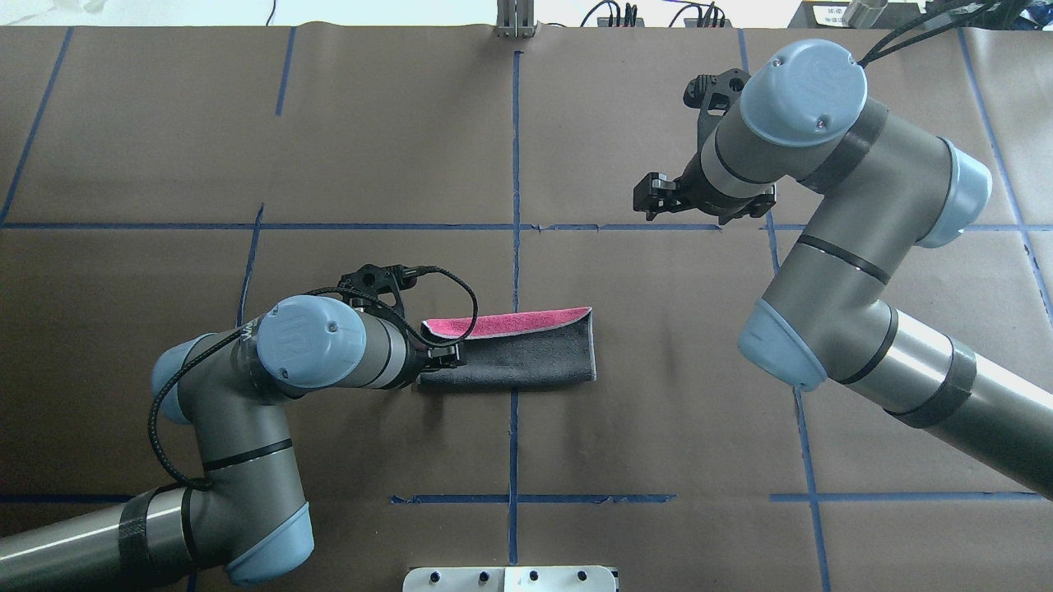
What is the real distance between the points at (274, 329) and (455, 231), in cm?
44.9
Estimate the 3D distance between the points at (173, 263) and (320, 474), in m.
0.400
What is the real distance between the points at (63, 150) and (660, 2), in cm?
112.9
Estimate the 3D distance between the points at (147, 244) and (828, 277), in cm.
92.9
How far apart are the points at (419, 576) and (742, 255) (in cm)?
64.2
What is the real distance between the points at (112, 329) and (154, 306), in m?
0.061
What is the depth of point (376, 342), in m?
0.532
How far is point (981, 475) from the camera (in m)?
0.771
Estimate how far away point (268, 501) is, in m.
0.496
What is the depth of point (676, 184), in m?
0.629
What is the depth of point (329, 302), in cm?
48.1
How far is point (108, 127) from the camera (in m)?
0.953
